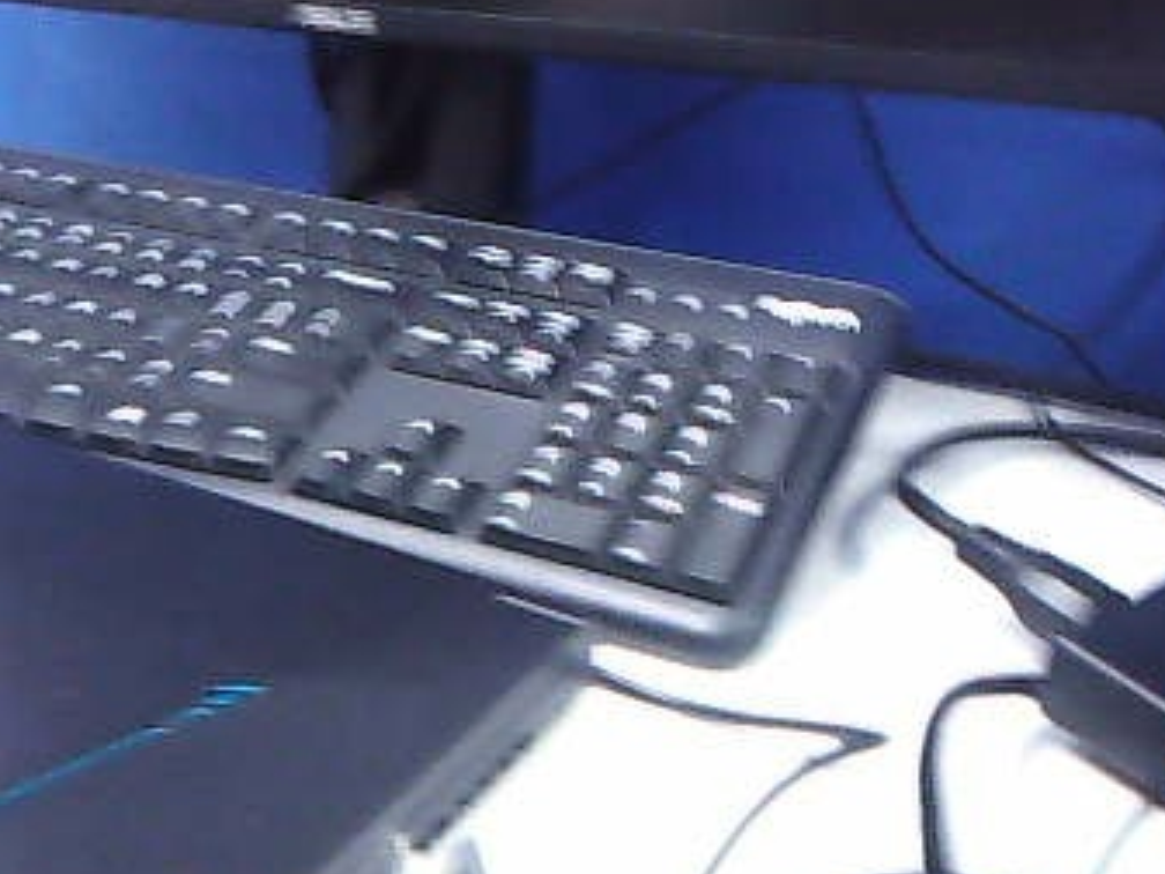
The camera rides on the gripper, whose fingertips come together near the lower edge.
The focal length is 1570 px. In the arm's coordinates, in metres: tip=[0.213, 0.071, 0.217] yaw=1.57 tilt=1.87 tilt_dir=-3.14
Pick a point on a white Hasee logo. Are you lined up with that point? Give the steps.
White Hasee logo: pixel (809, 317)
Going straight down, the gripper lands: below the picture
Gap right in the picture ≈ 0.081 m
Gap up in the picture ≈ 0.386 m
Picture right, in the arm's axes = (cos(yaw), sin(yaw)) = (cos(1.57), sin(1.57)) = (0.001, 1.000)
Picture up, in the arm's axes = (-sin(yaw), cos(yaw)) = (-1.000, 0.001)
Move = gap right × picture right + gap up × picture up = 0.081 × (0.001, 1.000) + 0.386 × (-1.000, 0.001) = (-0.386, 0.081) m
New position = tip + move = (0.213, 0.071) + (-0.386, 0.081) = (-0.173, 0.152) m
Distance to move = √((-0.386)² + 0.081²) = 0.394 m
Lined up (within 0.02 m)? 0.394 ≥ 0.02, so no
